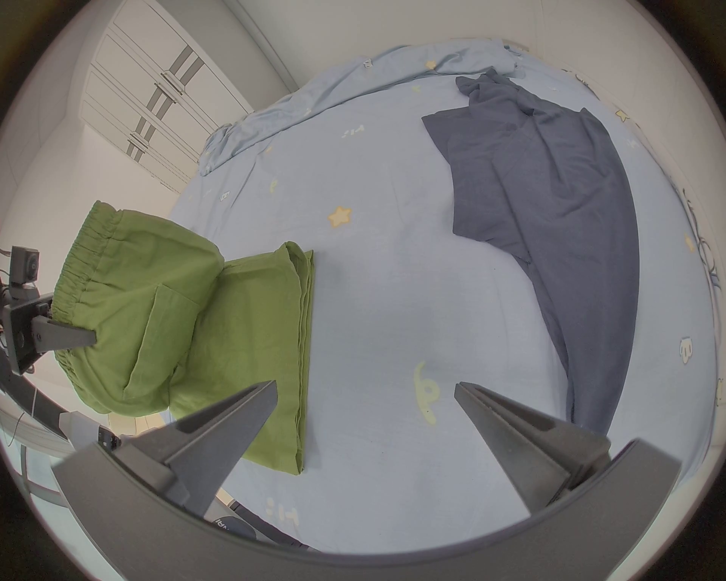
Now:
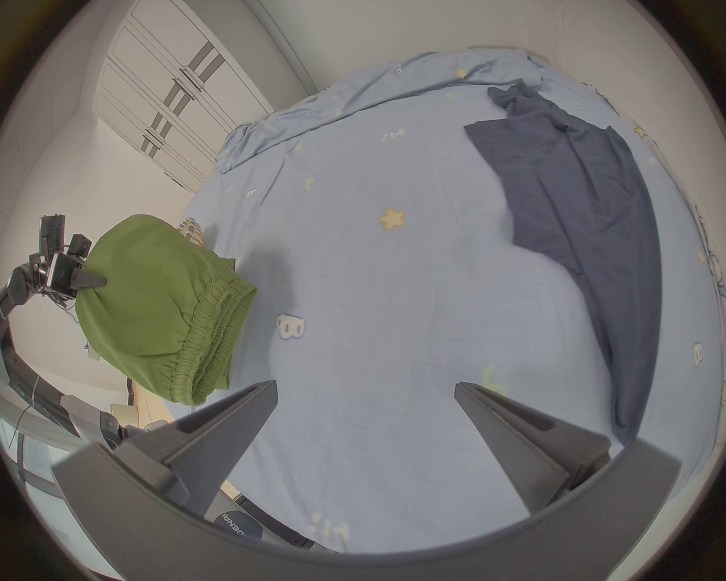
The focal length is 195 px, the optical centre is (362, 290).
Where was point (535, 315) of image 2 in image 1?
[475, 308]
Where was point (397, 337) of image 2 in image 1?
[333, 331]
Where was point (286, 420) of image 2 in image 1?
hidden
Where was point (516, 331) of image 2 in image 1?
[451, 325]
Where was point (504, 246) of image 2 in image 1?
[445, 236]
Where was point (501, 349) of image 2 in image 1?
[433, 343]
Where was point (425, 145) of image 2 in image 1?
[381, 139]
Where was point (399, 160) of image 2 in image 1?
[354, 157]
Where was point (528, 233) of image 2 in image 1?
[471, 222]
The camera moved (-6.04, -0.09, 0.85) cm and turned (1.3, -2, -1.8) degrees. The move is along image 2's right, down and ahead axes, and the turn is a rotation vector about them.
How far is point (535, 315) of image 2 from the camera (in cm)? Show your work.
Match in image 1: (475, 308)
Lens distortion: too large to triangulate
Estimated depth ≈ 14.9 cm
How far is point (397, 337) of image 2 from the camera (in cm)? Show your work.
Match in image 1: (333, 331)
Lens distortion: small
With the camera's turn undone = (333, 331) rotated by (-1.3, 2, 1.8) degrees = (338, 335)
Disparity in x = 338 − 397 = -59 px
Pixels from centre = 338 − 362 = -24 px
Depth = (focal length × move right − pixels from centre × move ahead) / disparity = (195 × (-6.04) − (-24) × 0.85) / (-59) = (-1177.8 − (-20.4)) / (-59) = -1157.4 / (-59) = 19.6 cm
